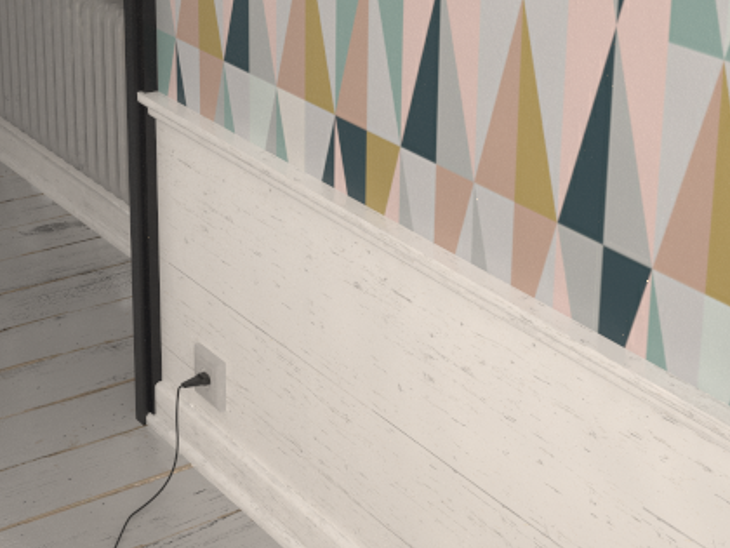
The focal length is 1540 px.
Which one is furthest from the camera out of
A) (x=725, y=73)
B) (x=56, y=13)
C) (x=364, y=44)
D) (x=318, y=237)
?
(x=56, y=13)

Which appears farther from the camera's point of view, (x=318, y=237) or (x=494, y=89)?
(x=318, y=237)

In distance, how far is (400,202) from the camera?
198 centimetres

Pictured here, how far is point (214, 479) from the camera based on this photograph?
255 centimetres

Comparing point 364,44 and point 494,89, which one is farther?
point 364,44

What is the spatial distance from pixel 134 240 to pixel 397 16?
87 centimetres

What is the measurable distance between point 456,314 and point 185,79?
28.1 inches

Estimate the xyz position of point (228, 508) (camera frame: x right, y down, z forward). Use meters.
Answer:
(-0.21, 0.36, 2.49)

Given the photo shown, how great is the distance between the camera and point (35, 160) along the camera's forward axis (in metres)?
3.73

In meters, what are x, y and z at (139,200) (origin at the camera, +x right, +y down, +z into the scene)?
(-0.37, -0.12, 2.56)

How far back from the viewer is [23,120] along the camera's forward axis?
3492 mm

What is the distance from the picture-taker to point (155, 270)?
2.61m

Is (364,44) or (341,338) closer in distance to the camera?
(364,44)

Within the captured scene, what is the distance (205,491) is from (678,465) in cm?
108

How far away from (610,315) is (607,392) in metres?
0.09

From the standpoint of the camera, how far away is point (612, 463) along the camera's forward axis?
1737mm

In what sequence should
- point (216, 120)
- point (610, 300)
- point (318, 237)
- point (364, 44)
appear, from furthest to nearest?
point (216, 120) > point (318, 237) > point (364, 44) > point (610, 300)

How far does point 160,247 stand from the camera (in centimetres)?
259

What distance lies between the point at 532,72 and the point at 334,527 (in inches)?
34.3

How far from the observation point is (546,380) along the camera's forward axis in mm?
1801

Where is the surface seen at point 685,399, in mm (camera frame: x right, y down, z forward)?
(326, 126, 1578)

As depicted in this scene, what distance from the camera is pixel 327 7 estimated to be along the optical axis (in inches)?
79.5

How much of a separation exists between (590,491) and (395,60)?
1.87 ft
